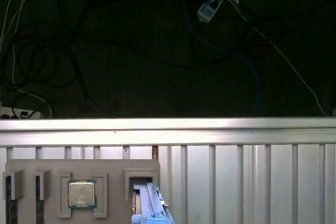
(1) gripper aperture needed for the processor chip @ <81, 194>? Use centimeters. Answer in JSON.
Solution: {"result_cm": 3.5}
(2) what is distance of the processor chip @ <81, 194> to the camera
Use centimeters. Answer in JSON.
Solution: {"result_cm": 31.8}
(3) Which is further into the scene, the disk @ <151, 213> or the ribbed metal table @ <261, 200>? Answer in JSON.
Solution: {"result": "ribbed metal table"}
